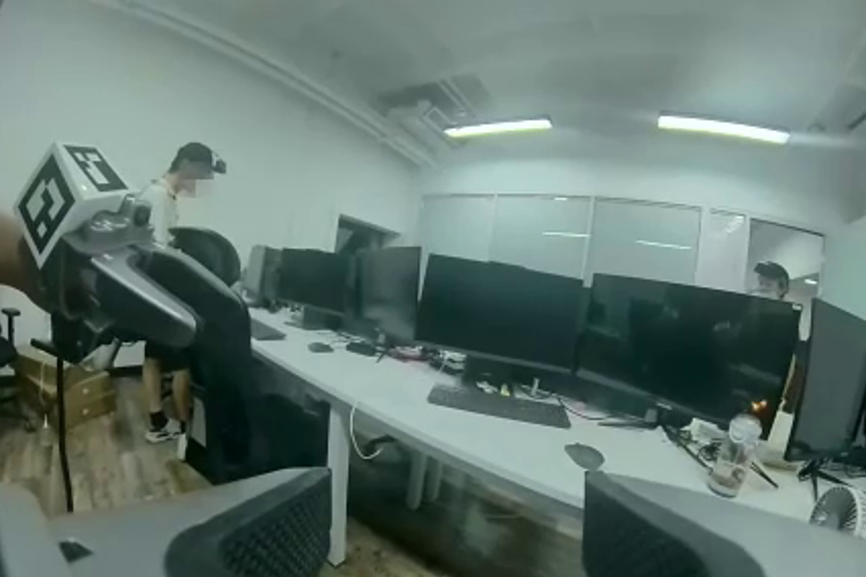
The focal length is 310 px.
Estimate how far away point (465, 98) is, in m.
3.18
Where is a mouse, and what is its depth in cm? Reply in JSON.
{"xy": [587, 457], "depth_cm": 63.1}
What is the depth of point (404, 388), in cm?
95.7
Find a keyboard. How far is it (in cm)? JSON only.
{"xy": [500, 400], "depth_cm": 92.6}
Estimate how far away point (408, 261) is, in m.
1.15
